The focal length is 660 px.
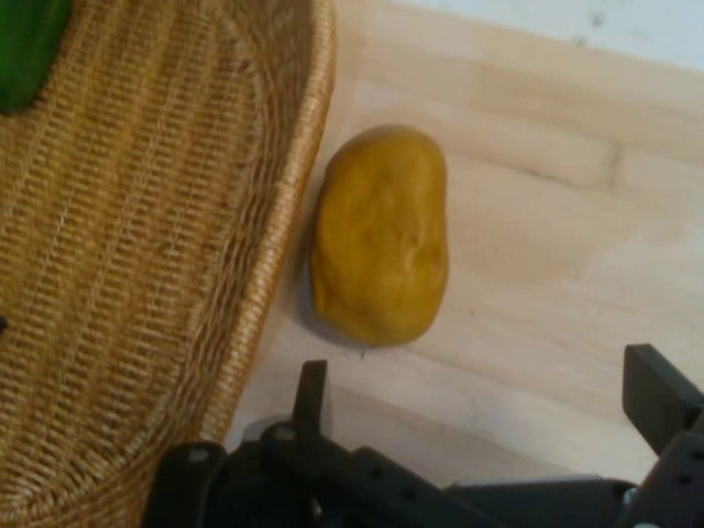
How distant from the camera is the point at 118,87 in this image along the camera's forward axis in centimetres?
32.8

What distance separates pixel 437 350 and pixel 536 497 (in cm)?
17.7

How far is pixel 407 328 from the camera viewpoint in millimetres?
254

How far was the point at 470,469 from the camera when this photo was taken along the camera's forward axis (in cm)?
27.4

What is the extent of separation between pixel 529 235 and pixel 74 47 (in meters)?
0.24

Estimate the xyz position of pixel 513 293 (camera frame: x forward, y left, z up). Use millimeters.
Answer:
(288, -69, -13)

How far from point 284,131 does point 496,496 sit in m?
0.23

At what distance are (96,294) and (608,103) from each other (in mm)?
248

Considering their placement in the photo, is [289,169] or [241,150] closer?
[289,169]

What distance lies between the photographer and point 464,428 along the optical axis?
0.910ft

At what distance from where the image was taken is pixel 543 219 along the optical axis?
11.60 inches

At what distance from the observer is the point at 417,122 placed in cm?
31.2

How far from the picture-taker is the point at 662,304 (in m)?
0.28

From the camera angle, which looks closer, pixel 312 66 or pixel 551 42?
pixel 312 66

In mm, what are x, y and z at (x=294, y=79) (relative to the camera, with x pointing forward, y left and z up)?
(311, 27, 86)

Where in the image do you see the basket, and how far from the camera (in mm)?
[143, 275], 303 mm

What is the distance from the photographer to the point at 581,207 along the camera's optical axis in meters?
0.29

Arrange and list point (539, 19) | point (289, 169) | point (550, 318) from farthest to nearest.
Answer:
point (539, 19), point (550, 318), point (289, 169)

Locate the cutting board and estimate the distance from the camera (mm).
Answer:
[550,254], 291 mm
